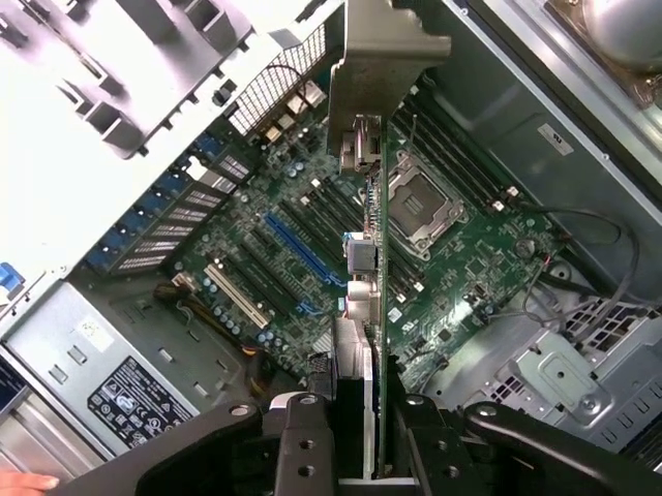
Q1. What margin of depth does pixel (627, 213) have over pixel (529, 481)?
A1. Pixel (627, 213) is 21.4 cm farther back.

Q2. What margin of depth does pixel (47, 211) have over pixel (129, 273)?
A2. Pixel (47, 211) is 8.3 cm farther back.

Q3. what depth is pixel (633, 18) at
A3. That's 41.7 cm.

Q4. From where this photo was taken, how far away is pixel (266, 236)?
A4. Close to 42.9 cm.

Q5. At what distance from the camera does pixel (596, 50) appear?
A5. It's about 44.2 cm away.

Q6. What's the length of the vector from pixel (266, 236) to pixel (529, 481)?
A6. About 36.3 cm.

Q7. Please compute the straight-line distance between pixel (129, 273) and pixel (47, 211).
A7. roughly 17.1 cm

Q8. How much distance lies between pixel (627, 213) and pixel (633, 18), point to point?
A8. I get 25.6 cm.

